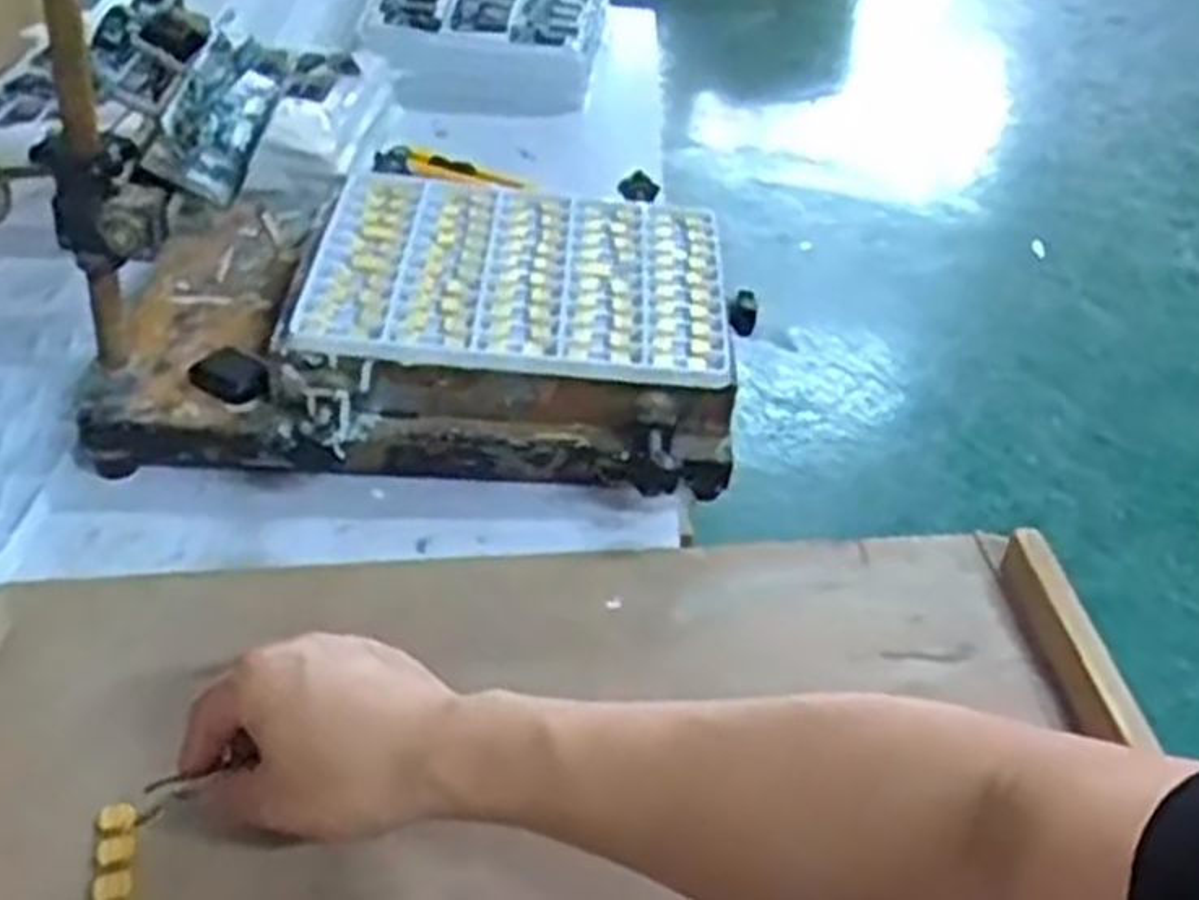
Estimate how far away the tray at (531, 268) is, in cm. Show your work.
Edges: (289, 299), (731, 341)
Actual span ≈ 30.5 cm
Span in the image = sqrt((731 - 289)^2 + (341 - 299)^2) = 444 px
Focal length ≈ 1250 px
Distance from the camera = focal length * actual span / span in the image = 1250 * 30.5 / 444 = 85.9 cm
